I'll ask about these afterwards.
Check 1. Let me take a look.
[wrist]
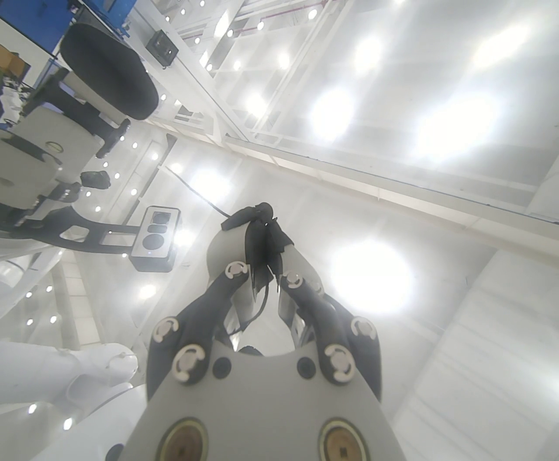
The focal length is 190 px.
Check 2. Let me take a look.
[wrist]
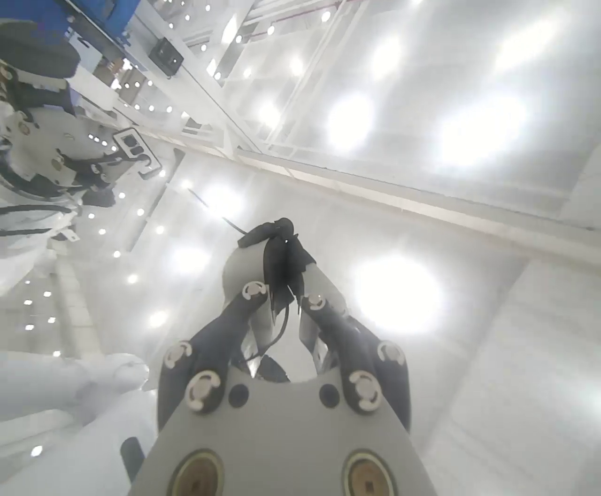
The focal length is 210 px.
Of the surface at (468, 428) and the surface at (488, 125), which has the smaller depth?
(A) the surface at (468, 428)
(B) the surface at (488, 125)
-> (B)
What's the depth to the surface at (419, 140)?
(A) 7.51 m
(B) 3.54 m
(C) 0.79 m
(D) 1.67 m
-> (B)
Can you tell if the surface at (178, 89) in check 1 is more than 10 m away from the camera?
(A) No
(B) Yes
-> (A)
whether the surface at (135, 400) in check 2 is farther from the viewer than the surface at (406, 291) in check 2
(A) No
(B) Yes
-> (A)
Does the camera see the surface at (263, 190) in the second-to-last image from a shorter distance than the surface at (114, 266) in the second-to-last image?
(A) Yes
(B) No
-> (A)
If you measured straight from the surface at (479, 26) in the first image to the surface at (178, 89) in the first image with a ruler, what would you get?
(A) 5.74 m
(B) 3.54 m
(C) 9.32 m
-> (A)
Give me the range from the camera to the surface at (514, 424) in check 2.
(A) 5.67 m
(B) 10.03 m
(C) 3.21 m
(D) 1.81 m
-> (C)
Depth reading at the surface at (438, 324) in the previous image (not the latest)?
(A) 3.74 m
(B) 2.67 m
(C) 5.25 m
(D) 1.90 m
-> (A)
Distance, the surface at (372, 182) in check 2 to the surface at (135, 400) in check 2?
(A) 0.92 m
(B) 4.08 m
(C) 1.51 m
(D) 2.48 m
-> (B)
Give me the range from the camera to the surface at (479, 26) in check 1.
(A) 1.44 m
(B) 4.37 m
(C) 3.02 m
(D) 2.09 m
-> (C)
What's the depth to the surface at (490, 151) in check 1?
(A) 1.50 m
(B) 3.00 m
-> (B)
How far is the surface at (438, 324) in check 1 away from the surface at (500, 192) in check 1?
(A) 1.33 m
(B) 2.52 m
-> (B)
